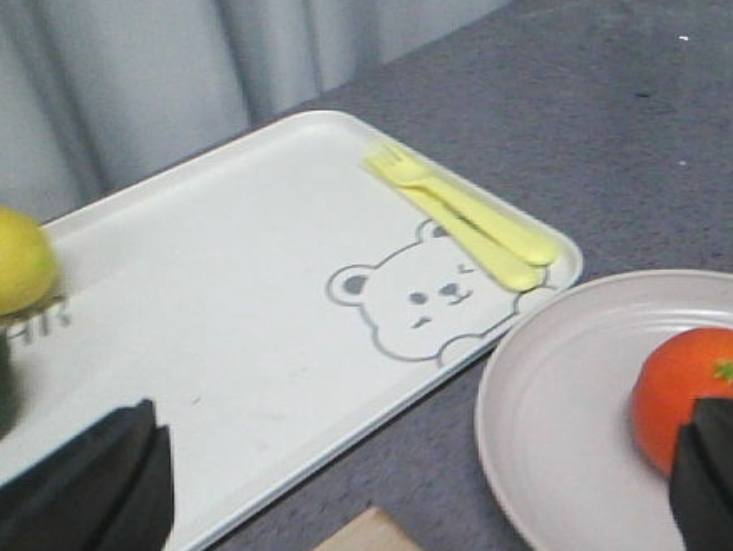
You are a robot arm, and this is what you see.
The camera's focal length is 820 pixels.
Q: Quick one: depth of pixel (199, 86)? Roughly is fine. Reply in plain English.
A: The picture puts pixel (199, 86) at a depth of 593 mm.
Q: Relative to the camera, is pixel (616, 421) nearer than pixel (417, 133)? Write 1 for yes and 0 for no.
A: 1
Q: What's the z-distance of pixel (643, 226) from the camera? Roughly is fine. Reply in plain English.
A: Pixel (643, 226) has a depth from the camera of 496 mm.
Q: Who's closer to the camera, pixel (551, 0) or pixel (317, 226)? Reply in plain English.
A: Out of pixel (551, 0) and pixel (317, 226), closest to the camera is pixel (317, 226).
